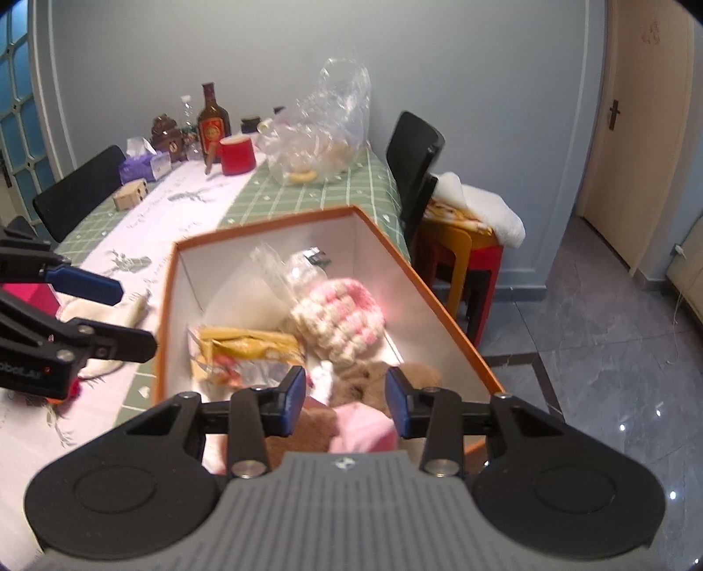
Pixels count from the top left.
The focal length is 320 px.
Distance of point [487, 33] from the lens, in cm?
73.1 cm
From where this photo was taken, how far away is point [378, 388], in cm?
24.7 cm
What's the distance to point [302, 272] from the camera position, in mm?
355 mm
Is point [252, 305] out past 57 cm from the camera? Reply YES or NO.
NO
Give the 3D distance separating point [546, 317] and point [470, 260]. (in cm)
78.4 cm
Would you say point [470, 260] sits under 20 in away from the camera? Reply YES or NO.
NO
